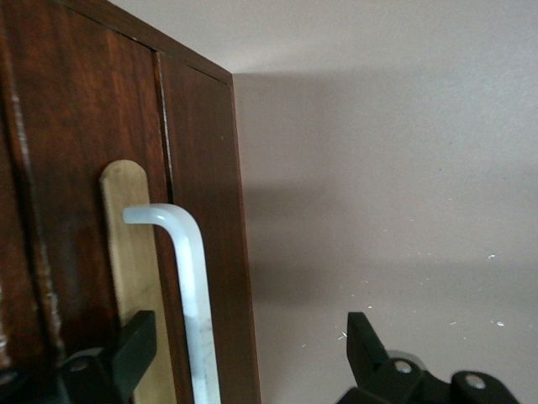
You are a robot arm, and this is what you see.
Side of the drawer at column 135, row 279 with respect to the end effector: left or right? left
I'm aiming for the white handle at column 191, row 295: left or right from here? left
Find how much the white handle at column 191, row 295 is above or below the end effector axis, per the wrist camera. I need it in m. up: 0.027 meters
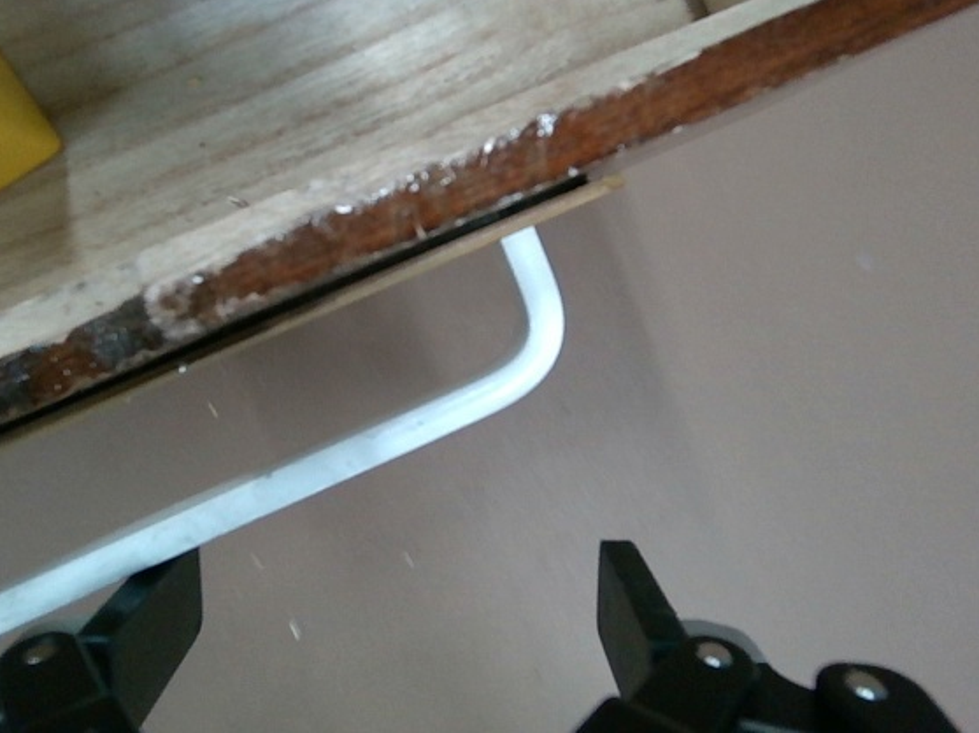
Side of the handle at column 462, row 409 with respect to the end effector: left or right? right
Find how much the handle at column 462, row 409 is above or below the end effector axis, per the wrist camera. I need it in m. up: 0.044 meters
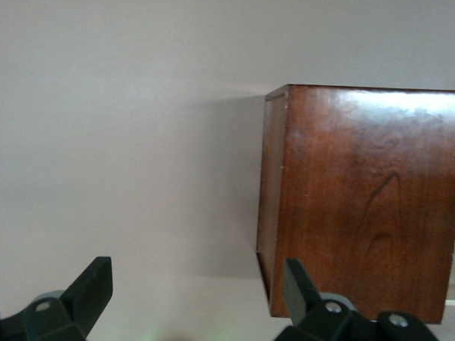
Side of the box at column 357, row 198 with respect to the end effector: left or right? right
